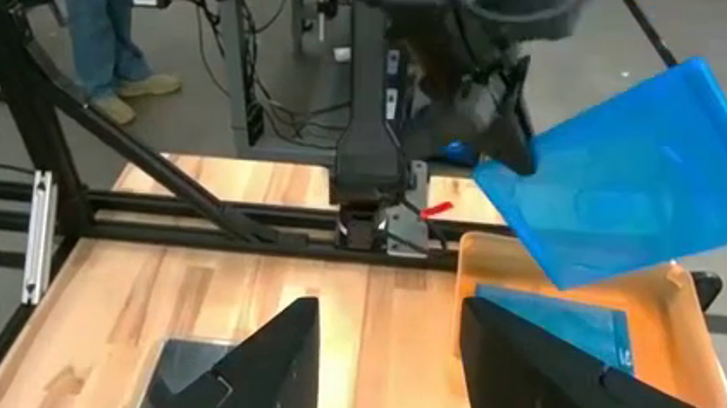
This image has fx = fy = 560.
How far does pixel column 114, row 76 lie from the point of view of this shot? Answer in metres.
Relative to the camera, pixel column 114, row 76 sits at a depth of 2.41 meters.
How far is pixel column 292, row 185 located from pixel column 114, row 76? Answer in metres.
The vector from pixel column 292, row 185 to pixel column 114, row 76 has a length of 1.95 meters.
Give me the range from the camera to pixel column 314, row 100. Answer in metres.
The camera sees pixel column 314, row 100 at a depth of 2.23 meters.
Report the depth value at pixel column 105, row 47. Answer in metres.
The distance between the lens and pixel column 105, row 47 is 2.20 meters.
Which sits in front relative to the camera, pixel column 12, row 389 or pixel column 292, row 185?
Out of pixel column 12, row 389 and pixel column 292, row 185, closest to the camera is pixel column 12, row 389.
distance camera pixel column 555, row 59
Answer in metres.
By my estimate, pixel column 555, row 59 is 2.98 meters from the camera.
